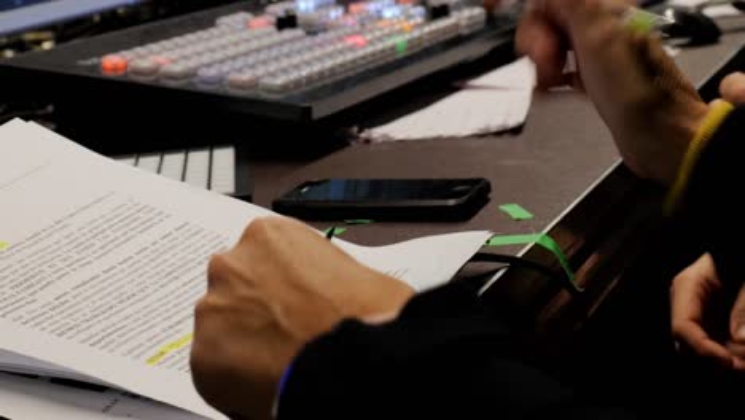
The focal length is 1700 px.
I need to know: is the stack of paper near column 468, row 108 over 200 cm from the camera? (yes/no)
No.
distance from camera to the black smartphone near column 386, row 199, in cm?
99.2
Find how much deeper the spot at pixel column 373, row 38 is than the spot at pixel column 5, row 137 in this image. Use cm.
19.5
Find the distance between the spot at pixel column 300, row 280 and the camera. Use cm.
78.5
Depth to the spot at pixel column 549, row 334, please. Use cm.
96.2
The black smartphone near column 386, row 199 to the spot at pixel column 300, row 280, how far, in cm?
21.4
